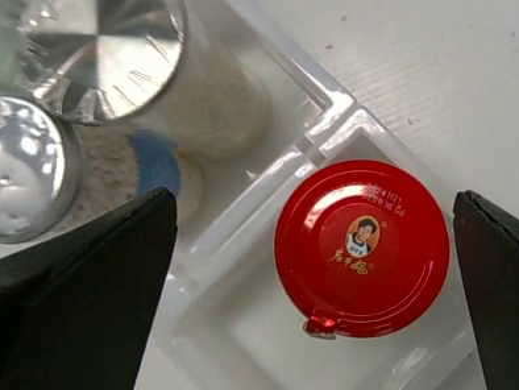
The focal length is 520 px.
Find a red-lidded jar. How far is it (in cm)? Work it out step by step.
Location: (364, 236)
Edge pixels: (360, 160), (365, 336)
Apparent span = √((365 − 360)² + (336 − 160)²) = 176 px
Actual span ≈ 6.5 cm
Depth = focal length × actual span / apparent span = 520 × 6.5 / 176 = 19.2 cm
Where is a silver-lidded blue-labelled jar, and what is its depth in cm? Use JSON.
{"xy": [15, 175], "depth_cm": 19.3}
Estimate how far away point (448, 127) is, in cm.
33.1
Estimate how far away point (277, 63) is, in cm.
34.5
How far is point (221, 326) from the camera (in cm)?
32.1
